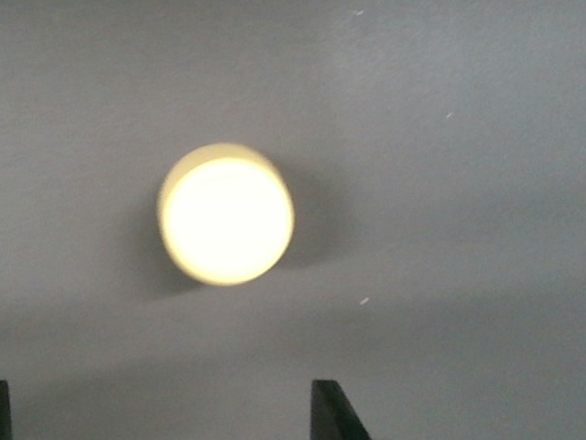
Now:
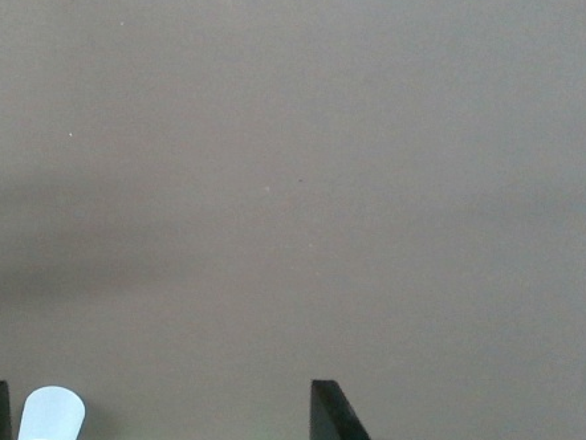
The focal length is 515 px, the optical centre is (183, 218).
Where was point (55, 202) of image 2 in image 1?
hidden
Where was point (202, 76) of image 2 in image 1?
[578, 186]
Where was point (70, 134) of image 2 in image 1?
[363, 301]
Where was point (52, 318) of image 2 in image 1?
out of view
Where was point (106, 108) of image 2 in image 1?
[422, 252]
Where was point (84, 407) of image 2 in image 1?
out of view
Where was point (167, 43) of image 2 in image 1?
[519, 138]
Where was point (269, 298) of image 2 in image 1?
out of view
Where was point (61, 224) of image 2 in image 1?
out of view
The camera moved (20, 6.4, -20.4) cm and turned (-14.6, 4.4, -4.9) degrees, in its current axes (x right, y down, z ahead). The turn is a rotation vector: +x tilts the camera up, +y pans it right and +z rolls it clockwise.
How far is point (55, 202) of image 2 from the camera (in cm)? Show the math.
Same point in image 1: hidden, so can't triangulate
Depth ≈ 55.4 cm
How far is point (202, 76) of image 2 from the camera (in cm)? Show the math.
Same point in image 1: (578, 186)
Lens distortion: small
With the camera's turn undone = (578, 186) rotated by (14.6, -4.4, 4.9) degrees = (539, 88)
Parallax in x = 539 - 202 = 337 px
Pixels from centre = 539 - 183 = 356 px
Depth = (focal length · move right - pixels from centre · move ahead) / parallax = (515 · 20 - 356 · (-20.4)) / 337 = (10300 - (-7262.4)) / 337 = 17562.4 / 337 = 52.1 cm
